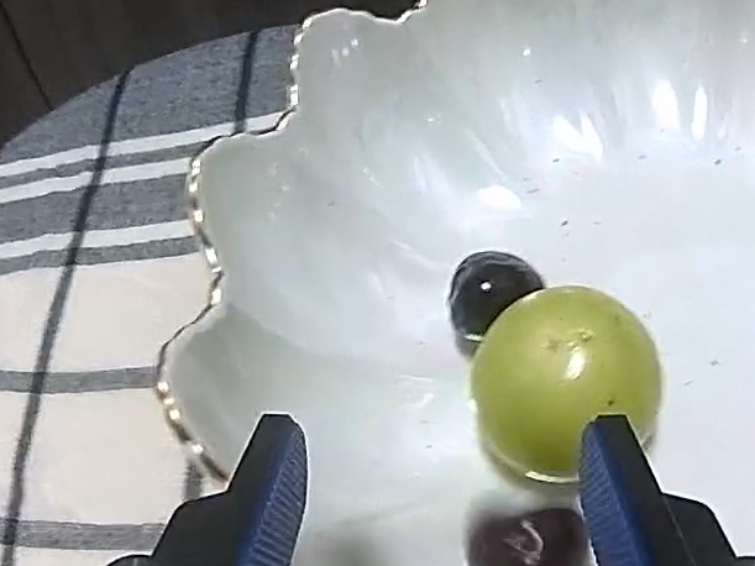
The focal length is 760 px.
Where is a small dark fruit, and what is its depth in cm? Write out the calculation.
Position in the image: (486, 287)
Opposite edges: (451, 323), (519, 258)
Apparent size = √((519 - 451)² + (323 - 258)²) = 94 px
Actual size ≈ 2.6 cm
Distance = focal length × actual size / apparent size = 760 × 2.6 / 94 = 21.0 cm
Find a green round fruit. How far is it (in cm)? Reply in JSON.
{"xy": [565, 380], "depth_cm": 17.0}
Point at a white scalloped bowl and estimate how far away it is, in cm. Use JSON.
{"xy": [698, 93], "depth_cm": 26.3}
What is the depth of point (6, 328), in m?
0.246
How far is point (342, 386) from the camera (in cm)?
19.9
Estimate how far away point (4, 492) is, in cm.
20.5
